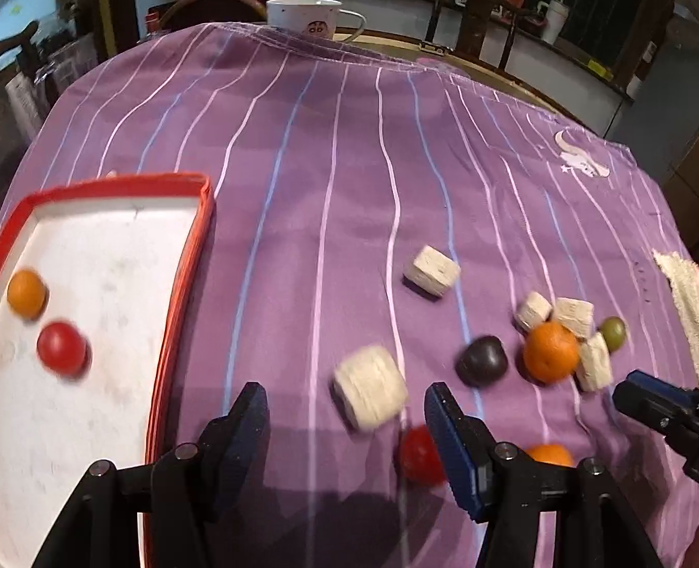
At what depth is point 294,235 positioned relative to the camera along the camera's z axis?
0.625 feet

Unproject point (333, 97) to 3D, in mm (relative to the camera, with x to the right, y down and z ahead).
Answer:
(-17, -209, 310)

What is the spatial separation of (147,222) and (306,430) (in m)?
0.17

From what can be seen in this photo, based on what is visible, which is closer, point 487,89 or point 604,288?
point 604,288

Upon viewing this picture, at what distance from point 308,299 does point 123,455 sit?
133 mm

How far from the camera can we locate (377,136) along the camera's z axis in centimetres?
27.3

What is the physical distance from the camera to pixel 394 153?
25.9 cm

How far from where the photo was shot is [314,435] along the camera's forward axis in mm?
136

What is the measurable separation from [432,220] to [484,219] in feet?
0.16

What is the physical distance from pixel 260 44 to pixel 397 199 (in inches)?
11.98

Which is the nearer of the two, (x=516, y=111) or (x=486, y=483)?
(x=486, y=483)

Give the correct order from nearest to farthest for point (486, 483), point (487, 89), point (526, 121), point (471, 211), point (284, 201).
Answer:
point (486, 483) → point (284, 201) → point (471, 211) → point (526, 121) → point (487, 89)

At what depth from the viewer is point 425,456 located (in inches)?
4.66

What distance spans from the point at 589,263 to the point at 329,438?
0.879 feet

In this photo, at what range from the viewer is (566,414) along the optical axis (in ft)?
0.50

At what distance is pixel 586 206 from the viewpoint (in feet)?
0.91

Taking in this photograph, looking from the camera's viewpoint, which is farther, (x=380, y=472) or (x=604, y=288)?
(x=604, y=288)

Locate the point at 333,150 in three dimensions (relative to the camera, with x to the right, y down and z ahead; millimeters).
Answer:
(-13, -111, 248)

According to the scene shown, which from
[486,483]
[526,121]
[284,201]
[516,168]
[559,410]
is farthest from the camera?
[526,121]

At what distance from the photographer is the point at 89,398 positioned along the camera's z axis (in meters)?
0.12

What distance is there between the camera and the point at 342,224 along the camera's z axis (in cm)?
19.9

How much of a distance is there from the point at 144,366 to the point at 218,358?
0.04 meters

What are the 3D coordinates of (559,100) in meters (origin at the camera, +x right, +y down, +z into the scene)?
(1.076, -0.968, 1.162)
